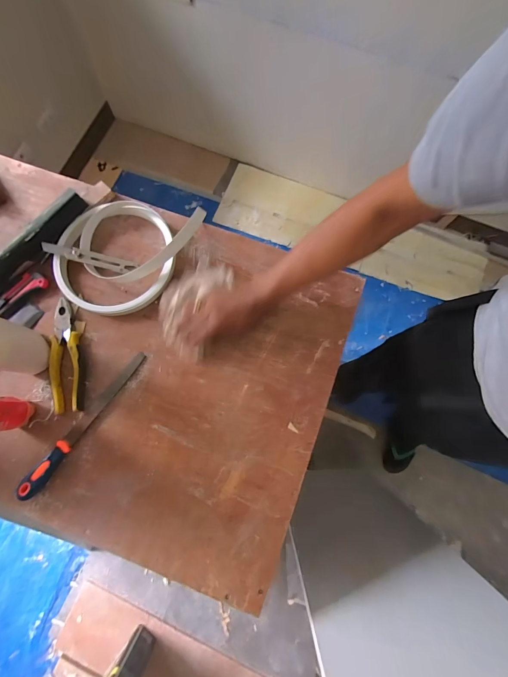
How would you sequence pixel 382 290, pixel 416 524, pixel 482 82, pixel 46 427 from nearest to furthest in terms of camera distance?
pixel 482 82, pixel 46 427, pixel 416 524, pixel 382 290

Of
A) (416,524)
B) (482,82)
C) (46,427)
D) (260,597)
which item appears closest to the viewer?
(482,82)

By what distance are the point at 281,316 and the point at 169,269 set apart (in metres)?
0.230

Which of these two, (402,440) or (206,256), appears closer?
(206,256)

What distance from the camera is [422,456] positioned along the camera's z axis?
1218 millimetres

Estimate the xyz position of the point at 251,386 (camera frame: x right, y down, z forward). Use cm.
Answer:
(-0.4, 8.7, 54.0)

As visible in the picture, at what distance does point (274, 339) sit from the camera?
55.8cm

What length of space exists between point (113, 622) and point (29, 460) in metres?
1.063

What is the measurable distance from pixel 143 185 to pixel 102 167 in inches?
11.00

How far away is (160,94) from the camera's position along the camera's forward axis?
1.323 metres

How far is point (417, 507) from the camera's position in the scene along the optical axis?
118.6cm

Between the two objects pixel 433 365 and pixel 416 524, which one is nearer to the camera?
pixel 433 365

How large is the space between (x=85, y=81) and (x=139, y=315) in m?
1.552

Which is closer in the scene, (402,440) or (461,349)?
(461,349)

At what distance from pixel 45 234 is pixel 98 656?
145.6 cm

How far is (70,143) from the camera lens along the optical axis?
161.9cm

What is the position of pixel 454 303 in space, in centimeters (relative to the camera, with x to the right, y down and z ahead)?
(34.9, -6.0, 52.1)

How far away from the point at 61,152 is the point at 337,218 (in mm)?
1921

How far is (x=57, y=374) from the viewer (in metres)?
0.544

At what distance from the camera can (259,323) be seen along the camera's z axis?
0.563 metres

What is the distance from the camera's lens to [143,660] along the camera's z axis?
1.013 meters

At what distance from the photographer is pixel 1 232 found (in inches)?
24.39

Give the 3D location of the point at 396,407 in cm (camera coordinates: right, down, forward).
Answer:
(56.8, 27.5, 119.3)
